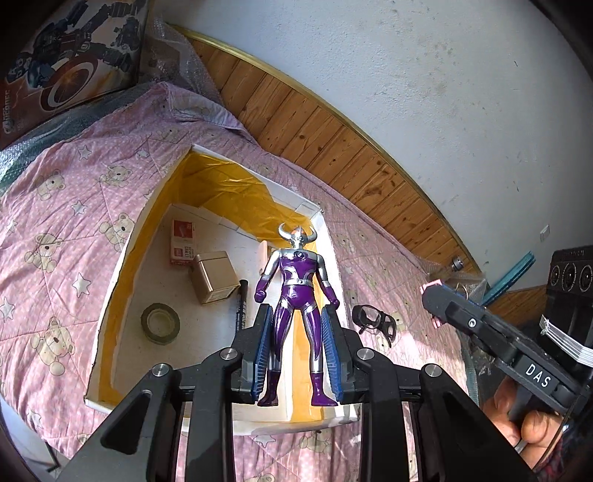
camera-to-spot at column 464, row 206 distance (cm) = 70.1
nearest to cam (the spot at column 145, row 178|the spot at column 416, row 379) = spot at column 416, row 379
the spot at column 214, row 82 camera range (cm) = 49.3
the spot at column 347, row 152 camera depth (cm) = 64.2
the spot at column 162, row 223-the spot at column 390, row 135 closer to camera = spot at column 162, row 223
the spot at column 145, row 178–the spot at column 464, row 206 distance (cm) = 100.2
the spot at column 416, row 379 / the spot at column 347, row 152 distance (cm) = 68.5
